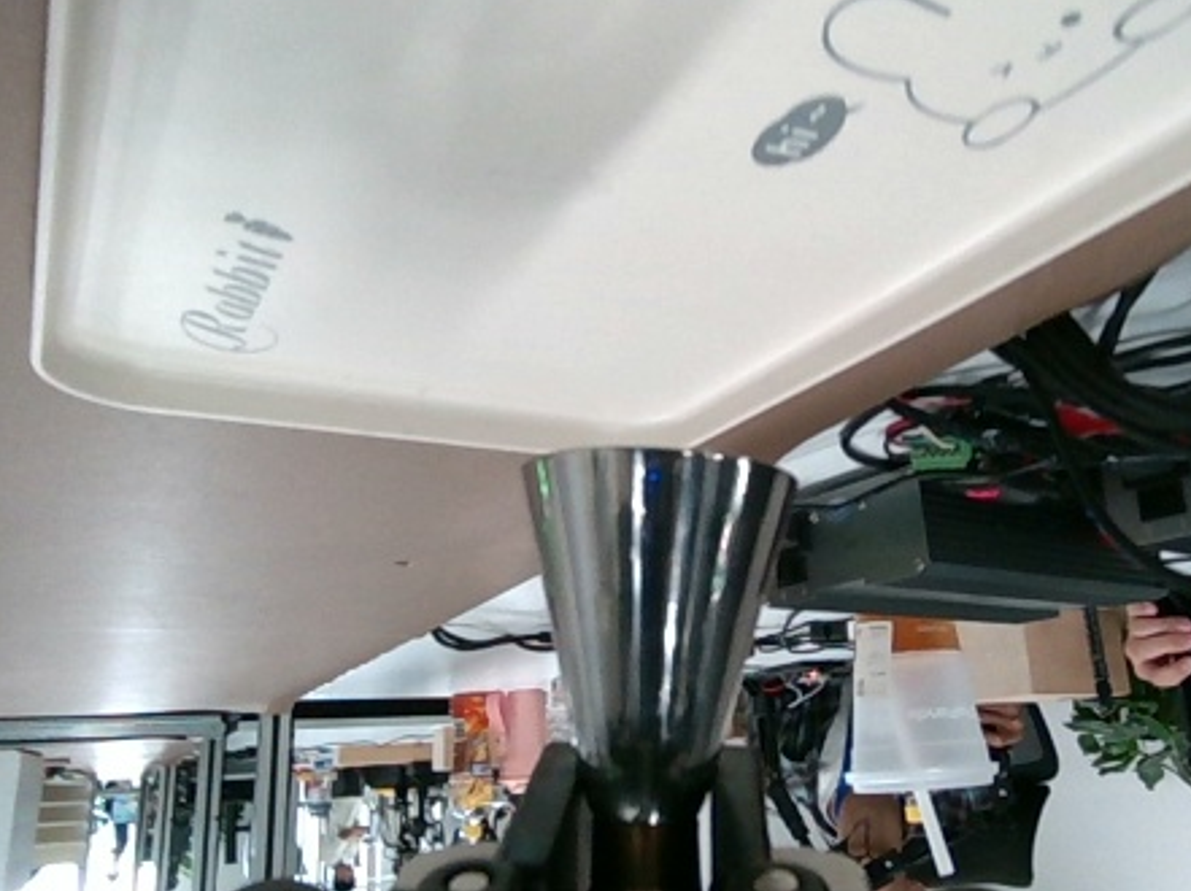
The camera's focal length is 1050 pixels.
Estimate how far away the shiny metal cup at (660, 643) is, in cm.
13.9
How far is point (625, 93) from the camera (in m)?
0.21
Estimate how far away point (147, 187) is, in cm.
23.3
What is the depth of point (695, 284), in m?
0.30
